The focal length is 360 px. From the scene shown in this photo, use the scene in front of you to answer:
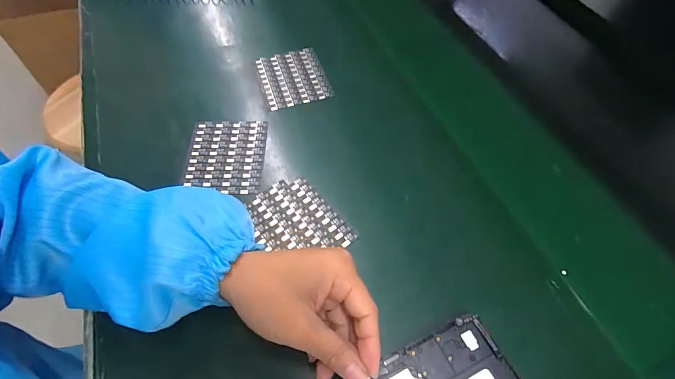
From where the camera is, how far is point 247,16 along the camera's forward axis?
1.828 ft

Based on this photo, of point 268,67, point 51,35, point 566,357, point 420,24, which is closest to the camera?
point 566,357

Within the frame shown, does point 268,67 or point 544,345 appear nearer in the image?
point 544,345

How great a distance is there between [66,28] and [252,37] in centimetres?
54.8

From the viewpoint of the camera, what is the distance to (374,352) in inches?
9.23

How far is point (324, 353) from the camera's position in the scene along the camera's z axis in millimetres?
226

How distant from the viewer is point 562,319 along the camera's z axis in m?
0.300

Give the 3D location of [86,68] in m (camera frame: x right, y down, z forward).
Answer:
(-0.338, -0.164, 0.483)

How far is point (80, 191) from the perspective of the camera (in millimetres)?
262

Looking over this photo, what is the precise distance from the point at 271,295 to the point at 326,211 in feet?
0.454

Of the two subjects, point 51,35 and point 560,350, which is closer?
point 560,350

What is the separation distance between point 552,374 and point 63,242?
0.382 meters

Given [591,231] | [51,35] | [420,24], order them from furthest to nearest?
[51,35], [420,24], [591,231]

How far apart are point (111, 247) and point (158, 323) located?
6.1 centimetres

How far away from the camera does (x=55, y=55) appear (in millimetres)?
829

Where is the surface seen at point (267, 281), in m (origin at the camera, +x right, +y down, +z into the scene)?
(-0.044, 0.058, 0.226)

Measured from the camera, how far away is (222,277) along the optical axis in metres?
0.227

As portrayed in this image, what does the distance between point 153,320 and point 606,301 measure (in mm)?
364

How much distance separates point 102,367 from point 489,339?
0.297 m

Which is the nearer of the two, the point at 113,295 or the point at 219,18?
the point at 113,295

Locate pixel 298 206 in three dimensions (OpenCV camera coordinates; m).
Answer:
(-0.038, 0.017, 0.350)

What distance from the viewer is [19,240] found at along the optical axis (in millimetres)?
247

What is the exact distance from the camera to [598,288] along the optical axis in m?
0.319
